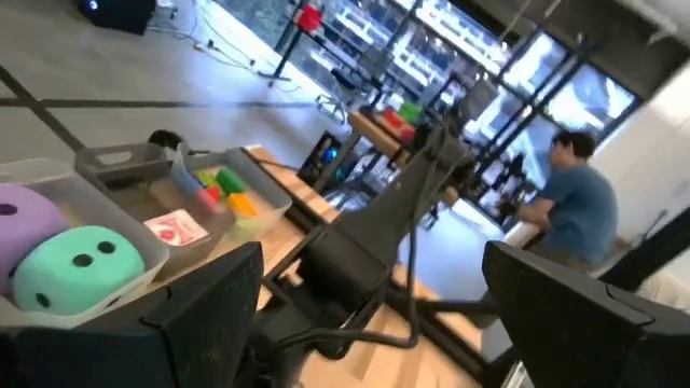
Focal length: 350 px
Input: State whether the teal die located at <74, 268> appears left or right of the gripper. Use a full sentence.
Output: The side of the gripper that the teal die located at <74, 268> is on is the left.
Input: Please report the up or down distance, in the wrist camera image, between the gripper's pointing line and the teal die located at <74, 268>. Answer in millimeters. Use a full sentence.
Output: In the end effector frame, the vertical misalignment between the approach axis and the teal die located at <74, 268> is 121 mm down.
Input: The purple die located at <22, 220>: left or right of the hand? Use a full sentence.
Output: Relative to my fingers, the purple die located at <22, 220> is on my left.
Input: how far forward along the gripper's axis is the teal die located at <74, 268> relative to the finger tips
Answer in millimeters. Use a full sentence.
Output: Along the tool axis, the teal die located at <74, 268> sits beyond the tool tip by 188 mm.
